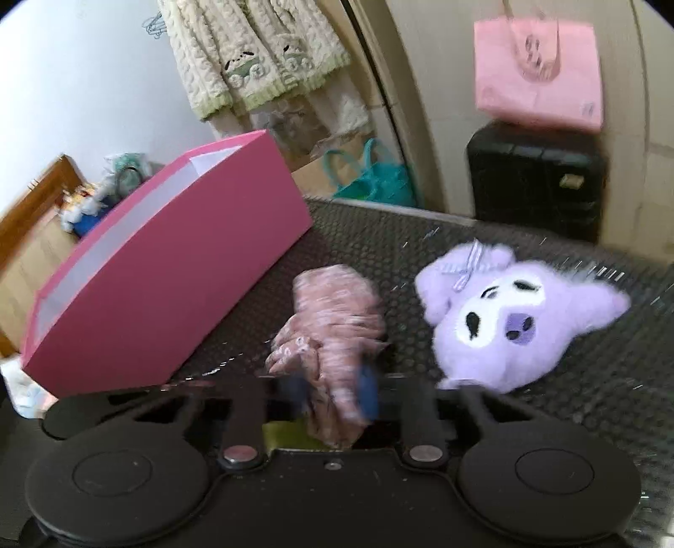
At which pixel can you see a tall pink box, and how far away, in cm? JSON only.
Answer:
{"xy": [168, 269], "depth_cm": 21.5}

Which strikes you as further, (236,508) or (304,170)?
(304,170)

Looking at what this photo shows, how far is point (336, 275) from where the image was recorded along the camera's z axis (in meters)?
0.161

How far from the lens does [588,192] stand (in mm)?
479

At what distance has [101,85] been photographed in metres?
0.888

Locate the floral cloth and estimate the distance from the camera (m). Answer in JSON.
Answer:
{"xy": [332, 312], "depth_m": 0.149}

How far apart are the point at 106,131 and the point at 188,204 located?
138.5cm

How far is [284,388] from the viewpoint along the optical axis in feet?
0.323

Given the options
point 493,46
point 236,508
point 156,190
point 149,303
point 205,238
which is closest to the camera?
point 236,508

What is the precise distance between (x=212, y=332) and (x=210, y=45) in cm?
91.0

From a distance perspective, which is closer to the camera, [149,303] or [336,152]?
[149,303]

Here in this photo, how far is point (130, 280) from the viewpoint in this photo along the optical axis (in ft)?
0.635

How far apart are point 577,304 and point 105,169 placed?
1.570 m

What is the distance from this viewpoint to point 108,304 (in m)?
0.184

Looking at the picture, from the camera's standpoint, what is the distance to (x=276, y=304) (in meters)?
0.250

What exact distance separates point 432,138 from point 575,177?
1.715 feet

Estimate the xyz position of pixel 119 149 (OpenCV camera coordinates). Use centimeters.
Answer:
(-97.5, -66.2, 109.0)

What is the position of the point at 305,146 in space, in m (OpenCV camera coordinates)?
(-0.127, -0.716, 1.410)

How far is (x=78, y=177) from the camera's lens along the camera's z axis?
0.995 metres
